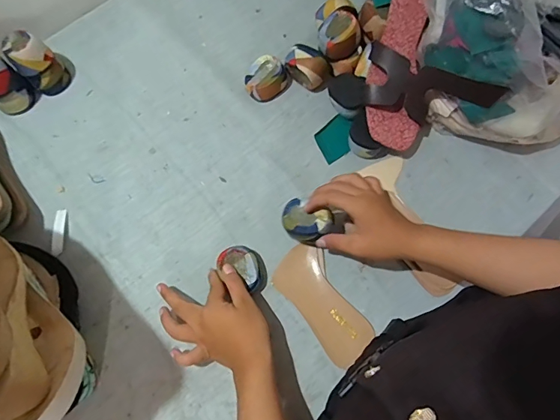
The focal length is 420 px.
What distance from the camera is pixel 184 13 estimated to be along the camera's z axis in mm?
654

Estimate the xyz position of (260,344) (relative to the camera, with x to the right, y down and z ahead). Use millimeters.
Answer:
(-20, 146, 457)

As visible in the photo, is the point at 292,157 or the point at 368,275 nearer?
the point at 368,275

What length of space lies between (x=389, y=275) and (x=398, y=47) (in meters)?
0.306

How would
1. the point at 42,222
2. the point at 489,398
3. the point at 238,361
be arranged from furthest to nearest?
the point at 42,222
the point at 238,361
the point at 489,398

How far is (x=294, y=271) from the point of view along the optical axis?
533mm

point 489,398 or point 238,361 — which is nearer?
point 489,398

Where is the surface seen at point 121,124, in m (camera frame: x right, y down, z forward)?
(-0.226, -0.121, 0.618)

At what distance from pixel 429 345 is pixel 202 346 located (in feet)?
0.921

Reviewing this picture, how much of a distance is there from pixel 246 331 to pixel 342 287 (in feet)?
0.457

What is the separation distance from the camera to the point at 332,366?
50.4 cm

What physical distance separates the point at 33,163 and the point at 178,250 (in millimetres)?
240

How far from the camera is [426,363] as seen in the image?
270 mm

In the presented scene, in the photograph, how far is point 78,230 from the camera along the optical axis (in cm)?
57.4

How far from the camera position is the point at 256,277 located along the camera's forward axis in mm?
518

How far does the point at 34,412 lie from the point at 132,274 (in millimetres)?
190

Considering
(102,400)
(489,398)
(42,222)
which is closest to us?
(489,398)

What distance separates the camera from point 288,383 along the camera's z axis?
20.00 inches

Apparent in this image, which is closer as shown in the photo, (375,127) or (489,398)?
(489,398)

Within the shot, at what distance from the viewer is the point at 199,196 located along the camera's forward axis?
0.581m

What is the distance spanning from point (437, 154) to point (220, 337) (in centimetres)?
38.2

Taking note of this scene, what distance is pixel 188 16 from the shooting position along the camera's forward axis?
25.71 inches

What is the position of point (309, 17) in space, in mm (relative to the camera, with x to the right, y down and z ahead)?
(46, -299, 652)
